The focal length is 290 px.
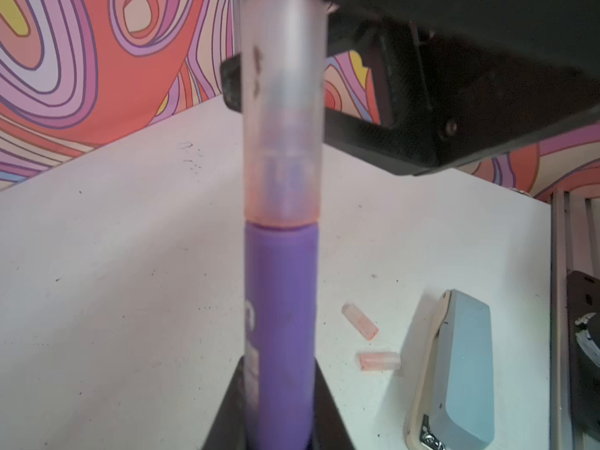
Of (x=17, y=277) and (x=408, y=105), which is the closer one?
(x=408, y=105)

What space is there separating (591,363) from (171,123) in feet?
2.310

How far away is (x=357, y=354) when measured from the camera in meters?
0.305

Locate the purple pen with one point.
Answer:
(281, 336)

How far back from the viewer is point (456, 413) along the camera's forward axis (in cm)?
22.1

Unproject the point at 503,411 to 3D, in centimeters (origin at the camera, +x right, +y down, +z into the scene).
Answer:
(18.4, 15.8, 28.9)

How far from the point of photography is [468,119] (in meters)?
0.098

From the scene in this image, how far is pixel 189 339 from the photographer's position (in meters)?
0.293

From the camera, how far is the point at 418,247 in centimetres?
41.7

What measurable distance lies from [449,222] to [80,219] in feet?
1.772

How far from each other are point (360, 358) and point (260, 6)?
0.308 meters

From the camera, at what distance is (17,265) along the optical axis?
324 mm

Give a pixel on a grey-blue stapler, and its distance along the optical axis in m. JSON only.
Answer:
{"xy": [453, 376], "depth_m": 0.241}

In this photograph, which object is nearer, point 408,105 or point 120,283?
point 408,105

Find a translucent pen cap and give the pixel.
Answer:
(281,104)

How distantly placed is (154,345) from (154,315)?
0.032 meters

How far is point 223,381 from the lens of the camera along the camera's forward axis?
0.272 m

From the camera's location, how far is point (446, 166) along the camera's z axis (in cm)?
11.0

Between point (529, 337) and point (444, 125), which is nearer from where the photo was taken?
point (444, 125)

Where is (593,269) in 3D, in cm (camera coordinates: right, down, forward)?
(38.9, 5.4, 42.4)
